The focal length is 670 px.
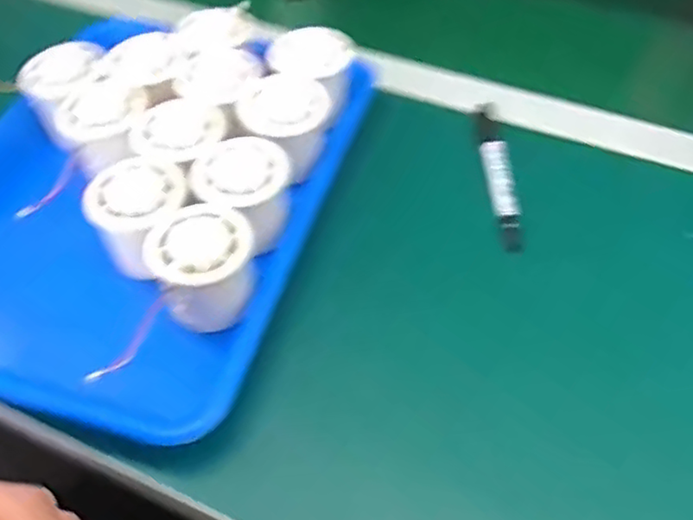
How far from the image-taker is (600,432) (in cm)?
51.4

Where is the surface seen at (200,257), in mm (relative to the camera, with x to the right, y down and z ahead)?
(-79, -1, 360)

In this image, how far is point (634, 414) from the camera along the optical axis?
0.512m

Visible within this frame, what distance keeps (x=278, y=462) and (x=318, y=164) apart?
8.11 inches

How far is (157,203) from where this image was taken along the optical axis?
0.387 metres

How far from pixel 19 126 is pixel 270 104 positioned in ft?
0.580

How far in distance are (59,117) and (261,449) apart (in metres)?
0.259

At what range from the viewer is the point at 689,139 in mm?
508

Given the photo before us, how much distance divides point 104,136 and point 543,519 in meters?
0.422

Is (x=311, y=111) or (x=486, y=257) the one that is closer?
(x=311, y=111)

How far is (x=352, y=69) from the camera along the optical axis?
476 mm

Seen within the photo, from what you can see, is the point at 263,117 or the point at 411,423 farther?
the point at 411,423

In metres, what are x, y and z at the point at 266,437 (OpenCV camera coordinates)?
(-0.054, 0.119, 0.447)

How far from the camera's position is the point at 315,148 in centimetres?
45.4

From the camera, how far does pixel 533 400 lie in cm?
51.7

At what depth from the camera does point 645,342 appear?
1.679 ft

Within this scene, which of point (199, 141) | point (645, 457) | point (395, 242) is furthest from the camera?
point (645, 457)

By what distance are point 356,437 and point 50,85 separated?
1.074 feet

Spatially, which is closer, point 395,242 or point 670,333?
point 395,242

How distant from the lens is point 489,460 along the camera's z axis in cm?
51.3

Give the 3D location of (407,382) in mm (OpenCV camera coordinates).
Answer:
(45, 91, 496)

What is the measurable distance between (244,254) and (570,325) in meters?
0.278

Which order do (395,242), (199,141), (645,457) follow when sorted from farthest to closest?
(645,457)
(395,242)
(199,141)
